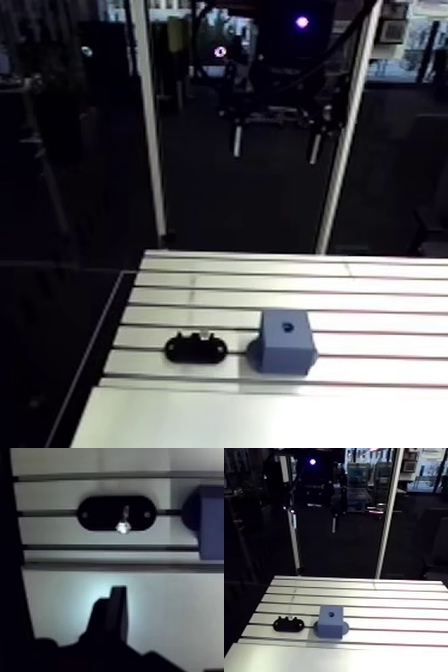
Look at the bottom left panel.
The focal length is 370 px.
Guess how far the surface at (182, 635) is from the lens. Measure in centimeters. Its depth is about 54.0 centimeters.
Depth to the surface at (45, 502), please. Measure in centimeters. Maybe 50.1 centimeters.
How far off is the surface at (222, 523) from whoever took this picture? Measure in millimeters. Maybe 402 millimeters.
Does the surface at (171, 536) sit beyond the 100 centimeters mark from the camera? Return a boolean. False
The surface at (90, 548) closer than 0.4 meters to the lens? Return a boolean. False
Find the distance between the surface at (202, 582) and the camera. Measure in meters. About 0.500 meters.
